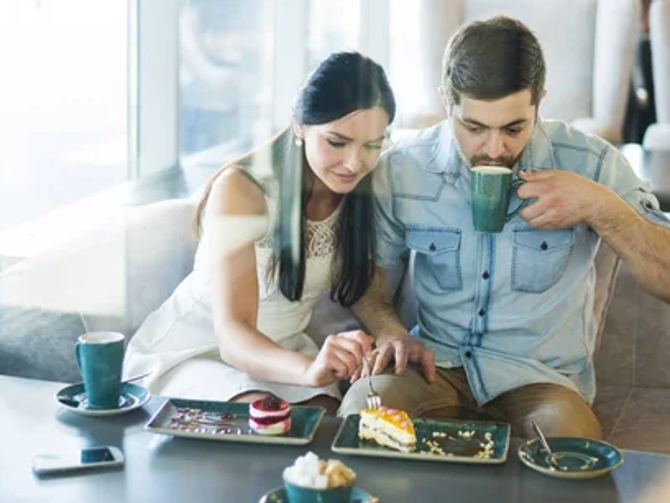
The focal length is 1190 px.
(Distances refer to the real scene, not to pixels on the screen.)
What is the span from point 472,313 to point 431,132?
270 mm

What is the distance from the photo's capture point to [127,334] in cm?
183

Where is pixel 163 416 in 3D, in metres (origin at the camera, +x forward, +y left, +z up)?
(1.29, 0.19, -0.18)

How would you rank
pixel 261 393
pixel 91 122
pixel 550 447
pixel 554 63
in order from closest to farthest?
1. pixel 550 447
2. pixel 261 393
3. pixel 91 122
4. pixel 554 63

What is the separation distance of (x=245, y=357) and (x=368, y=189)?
322 mm

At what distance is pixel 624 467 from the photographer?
47.0 inches

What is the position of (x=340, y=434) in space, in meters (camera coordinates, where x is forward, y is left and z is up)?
(1.25, -0.01, -0.19)

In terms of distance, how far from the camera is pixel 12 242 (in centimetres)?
208

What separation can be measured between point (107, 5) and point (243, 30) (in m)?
0.53

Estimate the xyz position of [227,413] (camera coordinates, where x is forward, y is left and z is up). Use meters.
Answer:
(1.31, 0.12, -0.18)

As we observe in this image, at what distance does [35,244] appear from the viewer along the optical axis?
2.08m

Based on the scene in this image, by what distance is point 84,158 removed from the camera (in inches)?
95.3

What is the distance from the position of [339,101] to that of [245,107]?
4.44 ft

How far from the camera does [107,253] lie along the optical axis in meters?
1.85

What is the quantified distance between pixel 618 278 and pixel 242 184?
0.66 meters

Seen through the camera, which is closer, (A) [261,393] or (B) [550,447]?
(B) [550,447]

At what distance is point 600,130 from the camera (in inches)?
145

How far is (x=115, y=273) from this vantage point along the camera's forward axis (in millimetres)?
1838

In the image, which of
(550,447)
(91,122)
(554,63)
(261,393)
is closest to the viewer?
(550,447)

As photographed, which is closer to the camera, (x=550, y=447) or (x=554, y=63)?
(x=550, y=447)

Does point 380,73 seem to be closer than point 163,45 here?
Yes

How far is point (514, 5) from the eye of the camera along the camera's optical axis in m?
3.59

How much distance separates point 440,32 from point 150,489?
109 inches
